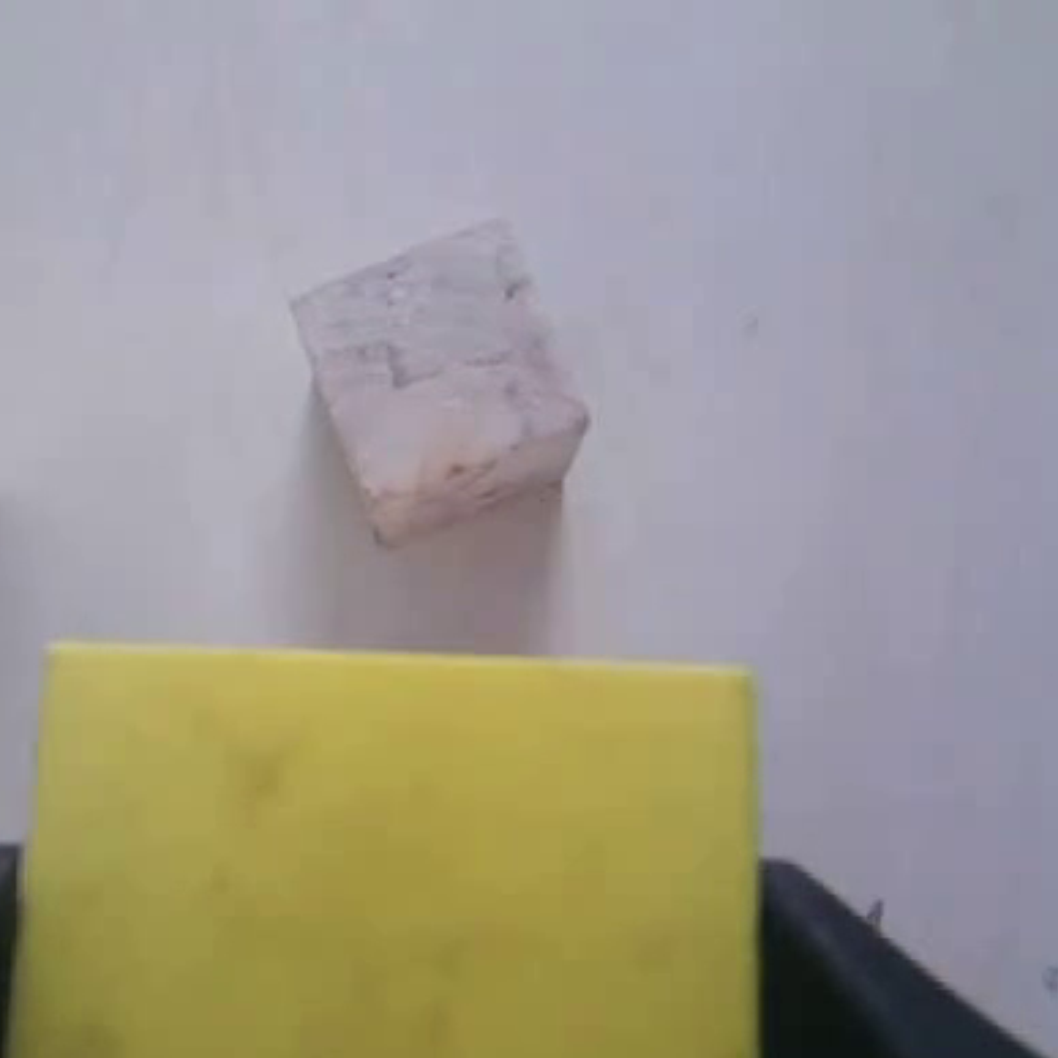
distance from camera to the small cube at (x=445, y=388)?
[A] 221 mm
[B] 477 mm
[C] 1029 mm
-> A
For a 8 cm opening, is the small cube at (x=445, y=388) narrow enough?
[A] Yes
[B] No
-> A
